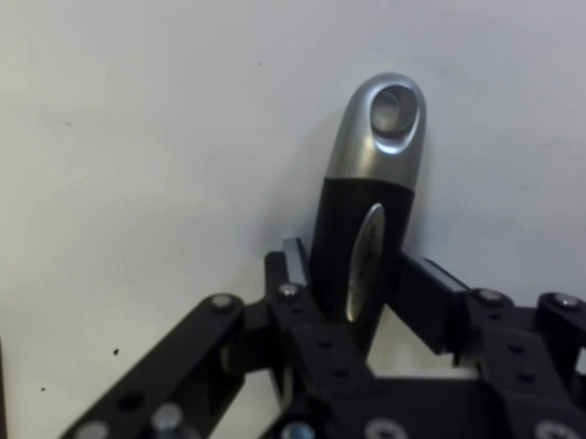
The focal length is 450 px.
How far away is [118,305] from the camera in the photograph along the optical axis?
0.594 feet

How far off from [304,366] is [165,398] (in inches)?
1.12

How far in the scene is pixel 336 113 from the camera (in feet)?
0.506

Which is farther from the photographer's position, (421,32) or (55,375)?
(55,375)

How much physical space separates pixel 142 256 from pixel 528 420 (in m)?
0.139

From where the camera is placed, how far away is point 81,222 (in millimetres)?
172

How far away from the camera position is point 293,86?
153 mm

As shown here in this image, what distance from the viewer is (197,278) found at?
0.175 m

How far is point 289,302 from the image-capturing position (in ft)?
0.403

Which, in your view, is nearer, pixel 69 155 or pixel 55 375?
pixel 69 155

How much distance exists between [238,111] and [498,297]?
0.331 feet

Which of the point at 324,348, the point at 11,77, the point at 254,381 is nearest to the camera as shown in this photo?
the point at 324,348

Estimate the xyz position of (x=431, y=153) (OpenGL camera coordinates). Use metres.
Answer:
(0.047, 0.022, -0.156)

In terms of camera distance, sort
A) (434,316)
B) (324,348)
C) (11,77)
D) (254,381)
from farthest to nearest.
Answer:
(254,381) > (11,77) > (434,316) > (324,348)

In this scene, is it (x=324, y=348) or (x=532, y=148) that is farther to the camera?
(x=532, y=148)

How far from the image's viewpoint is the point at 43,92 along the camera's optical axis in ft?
0.520

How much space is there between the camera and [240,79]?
6.03 inches

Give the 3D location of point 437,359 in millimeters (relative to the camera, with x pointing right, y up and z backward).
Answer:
(55, -54, -176)

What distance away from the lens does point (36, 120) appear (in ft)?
0.530

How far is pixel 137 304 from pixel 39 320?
0.151 ft

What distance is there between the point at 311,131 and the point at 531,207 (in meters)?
0.079

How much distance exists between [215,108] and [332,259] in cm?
6.6

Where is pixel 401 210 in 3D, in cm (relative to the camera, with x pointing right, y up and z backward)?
(3.4, 0.3, -14.3)
